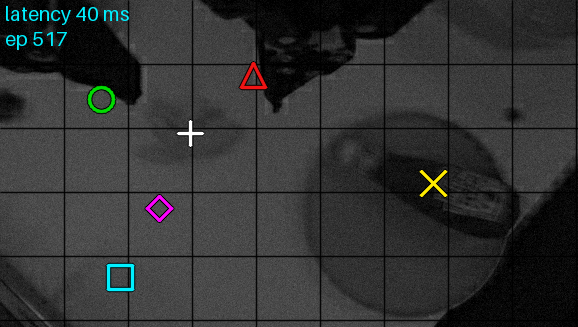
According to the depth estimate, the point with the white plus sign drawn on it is 569 mm from the camera.
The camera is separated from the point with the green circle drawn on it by 570 mm.
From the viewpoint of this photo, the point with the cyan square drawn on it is 576 mm away.
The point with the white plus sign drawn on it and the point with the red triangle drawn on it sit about 107 mm from each other.
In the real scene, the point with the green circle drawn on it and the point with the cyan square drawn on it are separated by 226 mm, point to point.
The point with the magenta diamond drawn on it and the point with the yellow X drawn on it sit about 335 mm from each other.
